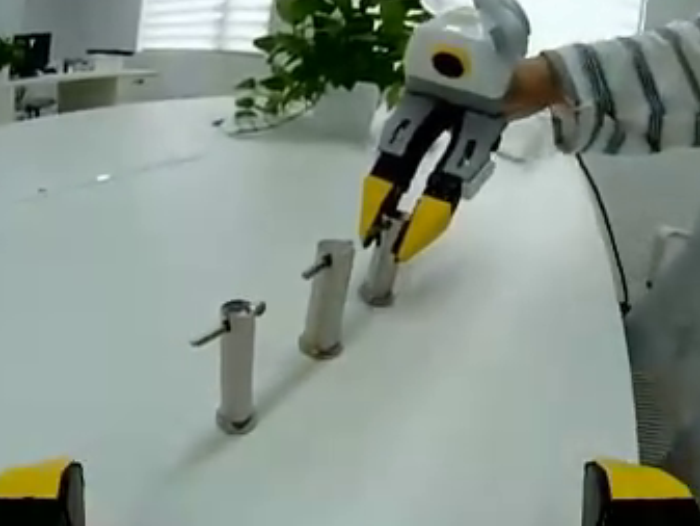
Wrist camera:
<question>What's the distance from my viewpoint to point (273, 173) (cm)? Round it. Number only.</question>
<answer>58</answer>
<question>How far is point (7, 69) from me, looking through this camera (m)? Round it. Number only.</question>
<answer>2.25</answer>
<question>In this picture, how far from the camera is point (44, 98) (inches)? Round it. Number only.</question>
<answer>139</answer>
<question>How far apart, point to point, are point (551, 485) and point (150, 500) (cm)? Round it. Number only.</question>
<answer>18</answer>
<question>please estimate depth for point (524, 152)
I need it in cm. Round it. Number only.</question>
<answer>137</answer>
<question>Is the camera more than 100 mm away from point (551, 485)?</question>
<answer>Yes.</answer>
